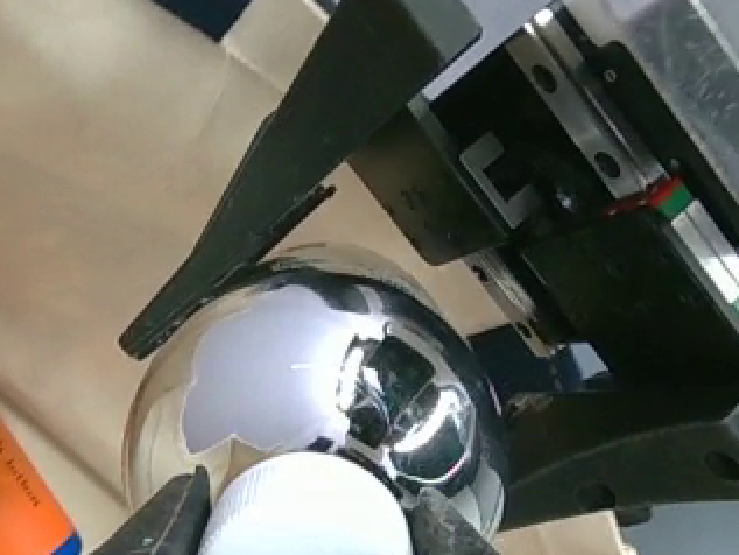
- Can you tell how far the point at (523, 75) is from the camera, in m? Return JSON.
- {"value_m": 0.192}
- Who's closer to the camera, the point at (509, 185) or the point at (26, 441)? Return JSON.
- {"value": "point at (509, 185)"}
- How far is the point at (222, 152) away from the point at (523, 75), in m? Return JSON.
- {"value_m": 0.138}
